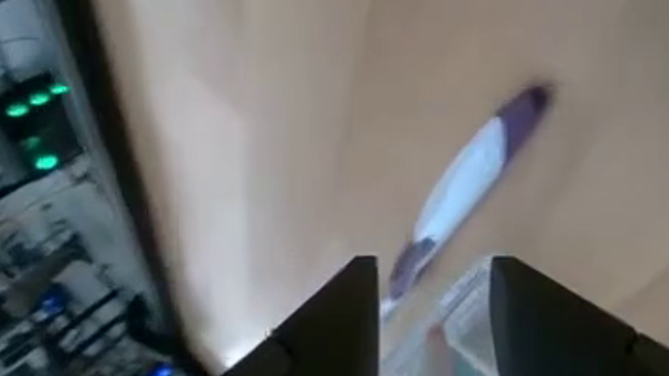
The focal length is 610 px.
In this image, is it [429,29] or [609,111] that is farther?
[429,29]

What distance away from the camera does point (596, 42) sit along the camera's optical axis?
111 mm

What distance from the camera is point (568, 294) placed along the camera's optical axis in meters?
0.09

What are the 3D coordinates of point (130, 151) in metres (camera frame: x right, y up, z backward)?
(-0.121, 0.022, -0.377)

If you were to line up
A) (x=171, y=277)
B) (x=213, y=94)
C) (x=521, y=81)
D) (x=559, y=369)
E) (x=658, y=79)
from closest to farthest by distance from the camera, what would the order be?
(x=559, y=369) < (x=658, y=79) < (x=521, y=81) < (x=213, y=94) < (x=171, y=277)

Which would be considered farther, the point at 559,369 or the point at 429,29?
the point at 429,29

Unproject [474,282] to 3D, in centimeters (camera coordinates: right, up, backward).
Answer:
(4.4, -3.0, -19.0)

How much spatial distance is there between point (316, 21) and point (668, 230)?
0.10 m

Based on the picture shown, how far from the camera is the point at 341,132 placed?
197 millimetres

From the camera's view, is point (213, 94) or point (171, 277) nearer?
point (213, 94)

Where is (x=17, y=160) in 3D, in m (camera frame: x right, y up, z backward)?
(-1.673, 0.147, -3.378)

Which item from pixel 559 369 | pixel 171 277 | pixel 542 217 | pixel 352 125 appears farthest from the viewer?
pixel 171 277

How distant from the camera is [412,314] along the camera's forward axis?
237mm

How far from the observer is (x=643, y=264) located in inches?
5.34

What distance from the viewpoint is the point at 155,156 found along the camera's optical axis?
0.35m

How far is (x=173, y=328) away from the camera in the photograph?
616mm

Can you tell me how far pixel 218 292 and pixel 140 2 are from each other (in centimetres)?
24.1

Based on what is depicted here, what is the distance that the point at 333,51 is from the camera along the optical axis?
0.570 ft

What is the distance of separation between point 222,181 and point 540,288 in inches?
9.03

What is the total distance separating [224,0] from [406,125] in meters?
0.08

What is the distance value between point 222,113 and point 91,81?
4.37 inches

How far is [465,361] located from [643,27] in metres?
0.14

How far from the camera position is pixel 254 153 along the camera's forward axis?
0.25 metres
